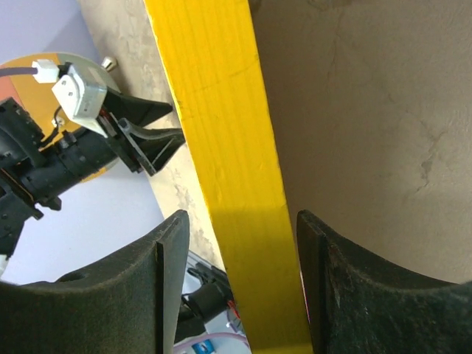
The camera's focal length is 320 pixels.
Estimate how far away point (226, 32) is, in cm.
8.7
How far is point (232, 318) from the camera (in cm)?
65.1
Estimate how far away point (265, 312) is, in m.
0.112
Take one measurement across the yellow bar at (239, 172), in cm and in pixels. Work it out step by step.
Physical span ≈ 2.5 cm
Edge pixels: (199, 184), (277, 161)
Span in pixels = sqrt((277 - 199)^2 + (184 - 161)^2) = 81 px
